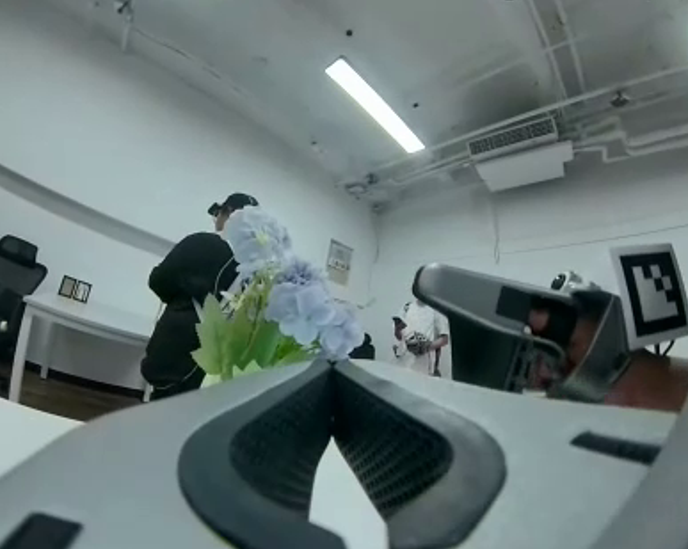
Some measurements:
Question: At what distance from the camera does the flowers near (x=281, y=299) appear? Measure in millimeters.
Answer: Roughly 206 mm.

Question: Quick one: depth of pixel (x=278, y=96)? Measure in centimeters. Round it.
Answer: The camera is 251 cm from pixel (x=278, y=96).

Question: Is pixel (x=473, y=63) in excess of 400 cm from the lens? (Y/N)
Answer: N

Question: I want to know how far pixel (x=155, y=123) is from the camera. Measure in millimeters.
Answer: Its depth is about 2002 mm.

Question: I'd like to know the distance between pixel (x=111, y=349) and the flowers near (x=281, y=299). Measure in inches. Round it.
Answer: About 107 in apart.

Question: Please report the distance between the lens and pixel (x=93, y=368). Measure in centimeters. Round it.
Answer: Maybe 181 cm.

